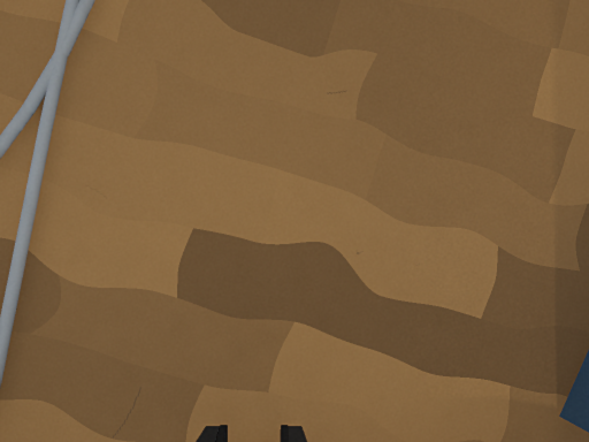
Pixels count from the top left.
> Range to the point at (308, 371)?
0.146 meters
> What distance is the point at (205, 347) from the camera at?
0.143 meters
> Calculate the distance from the point at (200, 129) to the point at (175, 136).
0.007 meters
> Say the depth of the point at (483, 424).
0.152 meters
> Give me the range from the camera to the point at (544, 79).
0.157 meters
> How far is the point at (541, 214) from where the picture was taken?
0.156 meters
> Tell me how far into the scene the point at (200, 129) sits, measured from the camera.
0.145 meters
